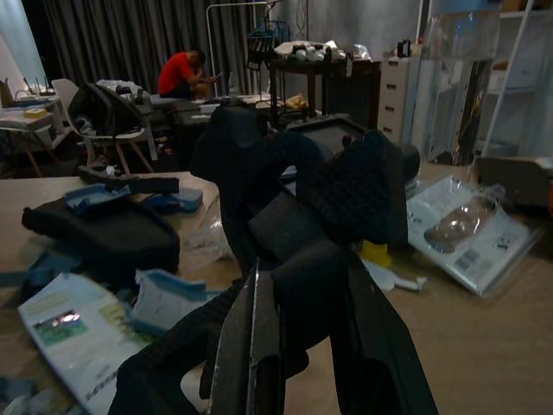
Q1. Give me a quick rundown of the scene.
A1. A cluttered wooden table fills the foreground, with dark fabric-like pieces, blue scraps and printed plastic packaging spread over it. Behind it is a dim room with dark curtains, a chair, drawers and shelving. A person in a red shirt is sitting in the background with their head down.

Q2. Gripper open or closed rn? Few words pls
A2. Closed on a dark item

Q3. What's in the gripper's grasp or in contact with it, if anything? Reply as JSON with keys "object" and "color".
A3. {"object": "strap-like fabric piece", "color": "black"}

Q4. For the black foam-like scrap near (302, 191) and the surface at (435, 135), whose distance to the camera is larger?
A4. the surface at (435, 135)

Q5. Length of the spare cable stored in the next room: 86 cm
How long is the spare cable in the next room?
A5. The spare cable is 86 cm long.

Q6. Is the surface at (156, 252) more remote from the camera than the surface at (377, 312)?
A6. yep

